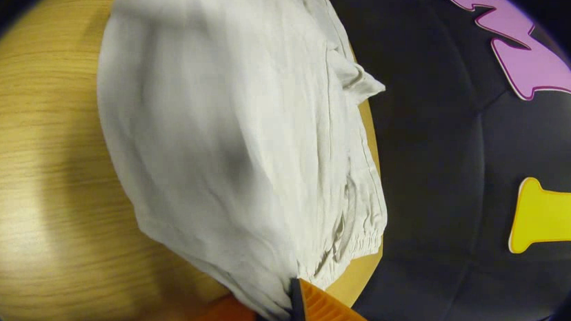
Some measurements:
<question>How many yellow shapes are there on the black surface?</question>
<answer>There is one yellow shape on the black surface.</answer>
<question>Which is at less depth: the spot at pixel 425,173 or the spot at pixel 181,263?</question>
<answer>The spot at pixel 181,263.</answer>
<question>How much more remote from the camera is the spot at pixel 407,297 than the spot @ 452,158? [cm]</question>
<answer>5.6cm.</answer>
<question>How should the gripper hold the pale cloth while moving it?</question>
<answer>Pinch it firmly and lift slowly.</answer>
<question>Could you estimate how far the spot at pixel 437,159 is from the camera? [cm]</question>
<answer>38.2cm.</answer>
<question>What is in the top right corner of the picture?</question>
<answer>A flat purple cut-out shape.</answer>
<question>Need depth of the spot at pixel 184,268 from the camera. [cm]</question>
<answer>8.5cm.</answer>
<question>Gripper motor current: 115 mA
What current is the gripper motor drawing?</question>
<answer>115 mA</answer>
